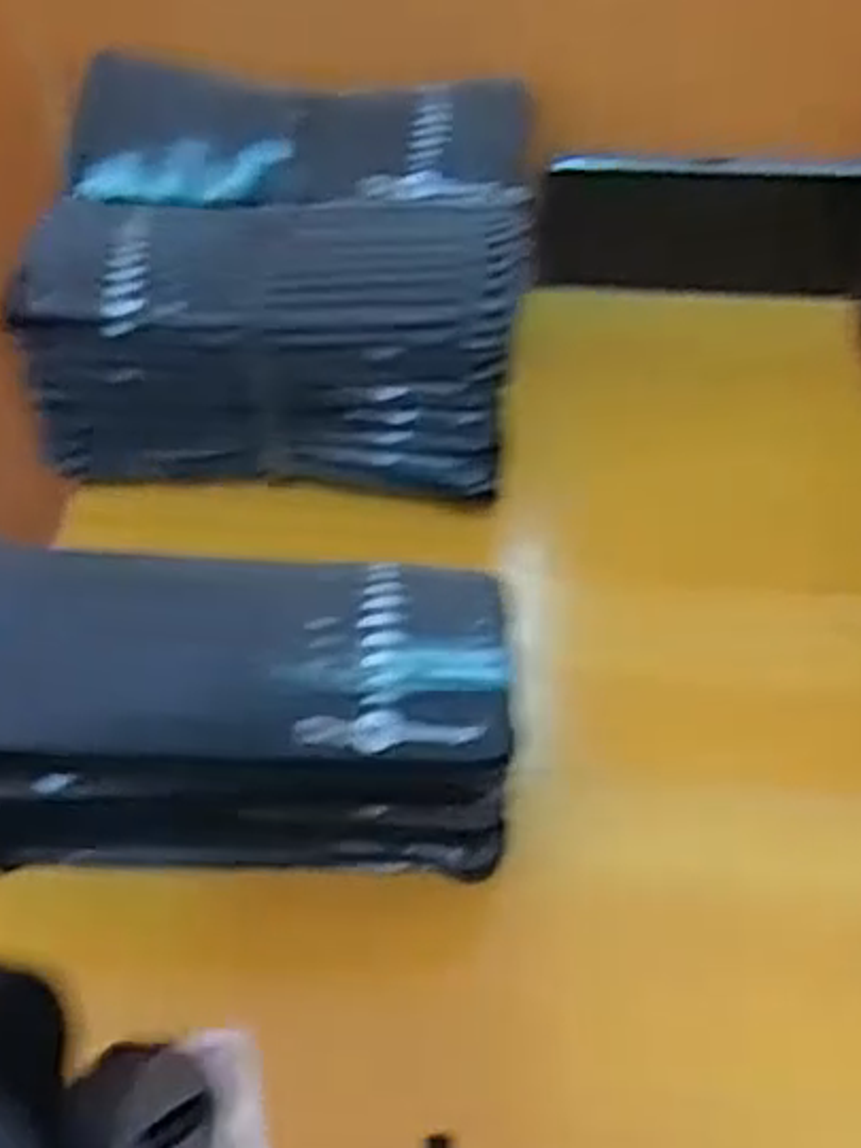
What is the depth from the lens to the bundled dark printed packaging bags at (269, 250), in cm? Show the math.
Edges: (12, 277), (530, 277)
True size across the view: about 23.4 cm
Size in pixels = 530 - 12 = 518 px
Focal length: about 1320 px
Distance from the camera = focal length * true size / size in pixels = 1320 * 23.4 / 518 = 59.6 cm
